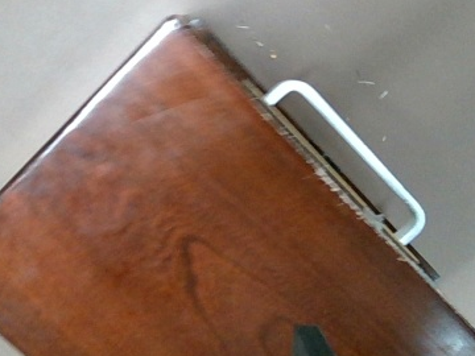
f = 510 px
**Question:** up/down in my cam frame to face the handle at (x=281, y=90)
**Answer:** Up

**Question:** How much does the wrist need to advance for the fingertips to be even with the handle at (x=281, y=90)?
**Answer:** 22.8 cm

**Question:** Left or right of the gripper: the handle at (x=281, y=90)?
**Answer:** Right

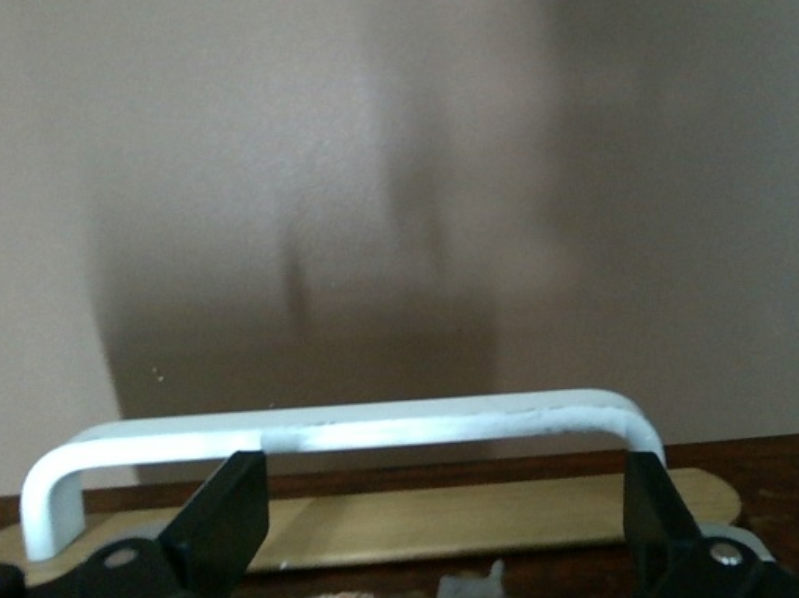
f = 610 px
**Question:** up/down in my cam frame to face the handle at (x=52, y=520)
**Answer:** Down

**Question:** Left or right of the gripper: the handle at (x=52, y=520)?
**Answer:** Left

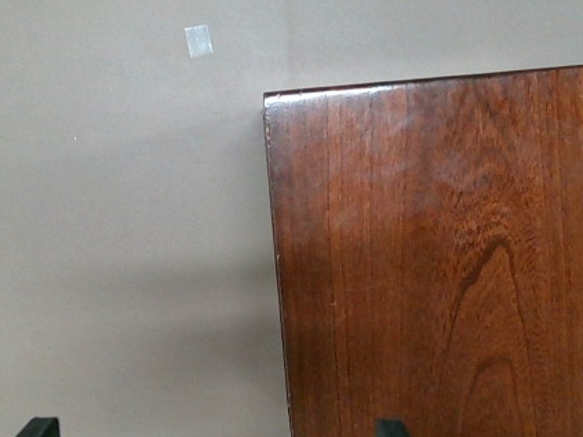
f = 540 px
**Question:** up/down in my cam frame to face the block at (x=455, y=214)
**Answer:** Up

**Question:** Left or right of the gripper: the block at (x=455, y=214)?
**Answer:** Right

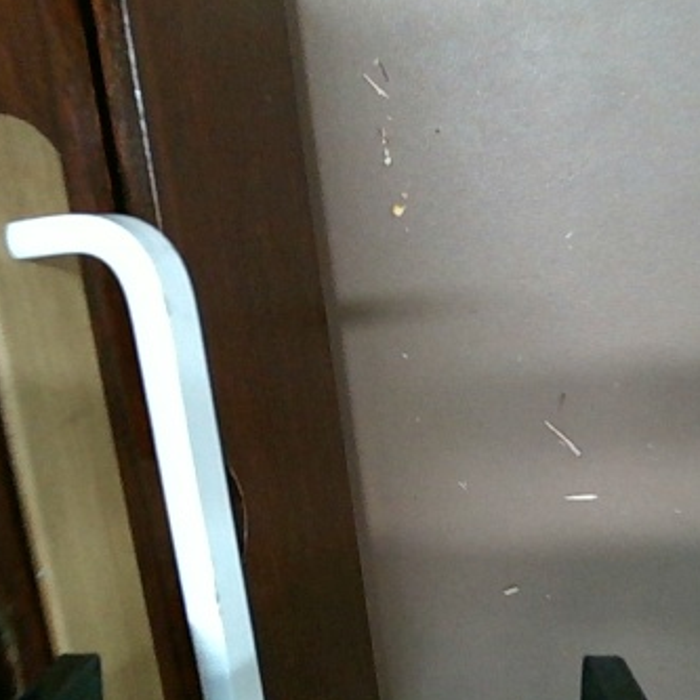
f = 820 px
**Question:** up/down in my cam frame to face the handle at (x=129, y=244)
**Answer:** Up

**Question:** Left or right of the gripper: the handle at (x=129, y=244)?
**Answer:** Left

